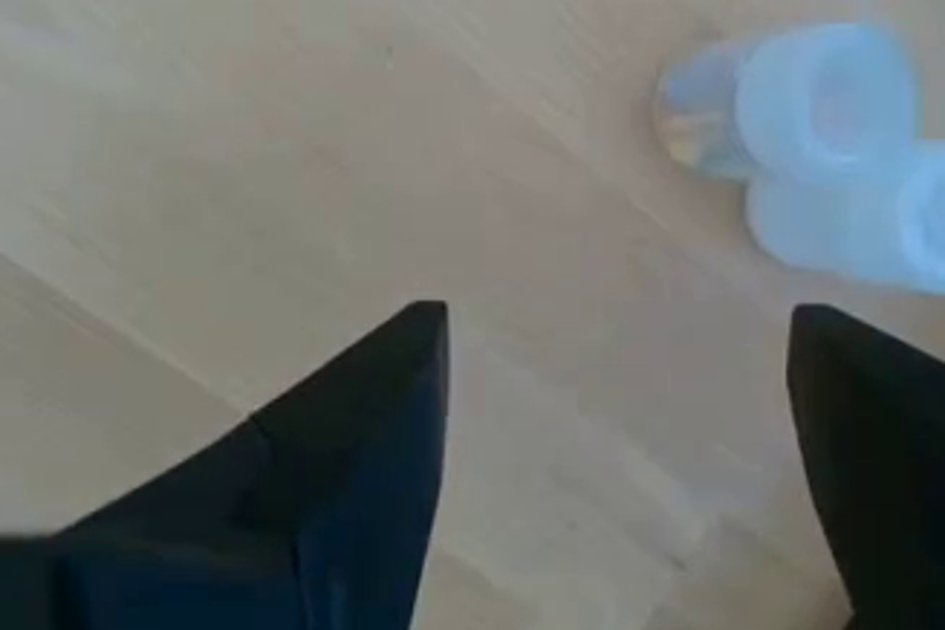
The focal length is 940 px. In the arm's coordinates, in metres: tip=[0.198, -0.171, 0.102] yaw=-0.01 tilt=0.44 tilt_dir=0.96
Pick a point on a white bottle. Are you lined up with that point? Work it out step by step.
White bottle: at (784, 105)
Spot straight below the gripper: (447, 277)
Gap right in the image ≈ 0.060 m
Gap up in the image ≈ 0.038 m
Image right, in the arm's axes = (cos(yaw), sin(yaw)) = (cos(-0.01), sin(-0.01)) = (1.000, -0.010)
Image up, in the arm's axes = (-sin(yaw), cos(yaw)) = (0.010, 1.000)
Move = gap right · image right + gap up · image up = 0.060 · (1.000, -0.010) + 0.038 · (0.010, 1.000) = (0.060, 0.037) m
Target = tip + move = (0.198, -0.171) + (0.060, 0.037) = (0.258, -0.134) m
Length of the move = √(0.060² + 0.037²) = 0.070 m
Lined up (within 0.02 m)? 0.070 ≥ 0.02, so no
